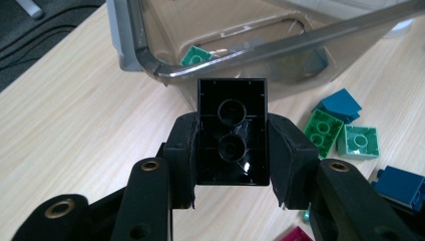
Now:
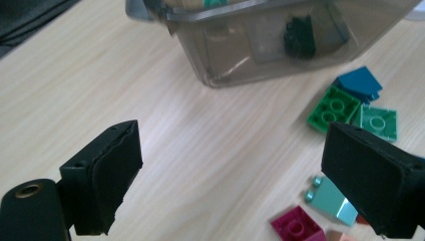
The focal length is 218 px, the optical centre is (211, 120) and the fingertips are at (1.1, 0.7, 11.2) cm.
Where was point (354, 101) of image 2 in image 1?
[338, 122]
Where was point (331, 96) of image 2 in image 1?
[316, 119]
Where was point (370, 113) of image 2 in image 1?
[353, 131]
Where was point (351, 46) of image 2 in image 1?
[331, 68]
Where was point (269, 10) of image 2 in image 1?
[255, 63]
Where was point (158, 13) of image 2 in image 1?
[154, 73]
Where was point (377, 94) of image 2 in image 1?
[357, 114]
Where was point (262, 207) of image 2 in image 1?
[264, 230]
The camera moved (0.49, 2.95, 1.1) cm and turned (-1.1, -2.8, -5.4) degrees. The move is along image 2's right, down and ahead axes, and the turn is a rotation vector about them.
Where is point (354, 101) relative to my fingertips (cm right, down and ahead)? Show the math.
Match in image 1: (338, 122)
Lens distortion: small
With the camera's turn undone = (338, 122) rotated by (1.1, 2.8, 5.4) degrees = (352, 131)
Parallax in y = 131 − 101 = 30 px
Pixels from centre = 131 − 120 = 11 px
Depth = (focal length × move down − pixels from centre × move ahead) / parallax = (218 × 2.95 − 11 × 1.1) / 30 = (643.1 − 12.1) / 30 = 631 / 30 = 21.0 cm
Right of the camera = (x − centre x) × depth / focal length = (354 − 211) × 21.0 / 218 = 13.8 cm
Down from the camera = (y − centre y) × depth / focal length = (101 − 120) × 21.0 / 218 = -1.8 cm
From the fingertips = (right, down, depth) − fingertips = (13.8, -1.8, 21.0) − (1.1, 0.7, 11.2) = (12.7, -2.5, 9.8) cm
If I closed now, would that point be between the fingertips? no
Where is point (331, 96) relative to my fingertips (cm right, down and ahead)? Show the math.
Match in image 1: (316, 119)
Lens distortion: small
With the camera's turn undone = (316, 119) rotated by (1.1, 2.8, 5.4) degrees = (329, 125)
Parallax in y = 125 − 96 = 29 px
Pixels from centre = 125 − 120 = 5 px
Depth = (focal length × move down − pixels from centre × move ahead) / parallax = (218 × 2.95 − 5 × 1.1) / 29 = (643.1 − 5.5) / 29 = 637.6 / 29 = 22.0 cm
Right of the camera = (x − centre x) × depth / focal length = (331 − 211) × 22.0 / 218 = 12.1 cm
Down from the camera = (y − centre y) × depth / focal length = (96 − 120) × 22.0 / 218 = -2.4 cm
From the fingertips = (right, down, depth) − fingertips = (12.1, -2.4, 22.0) − (1.1, 0.7, 11.2) = (11.0, -3.1, 10.8) cm
If I closed now, would that point be between the fingertips? no
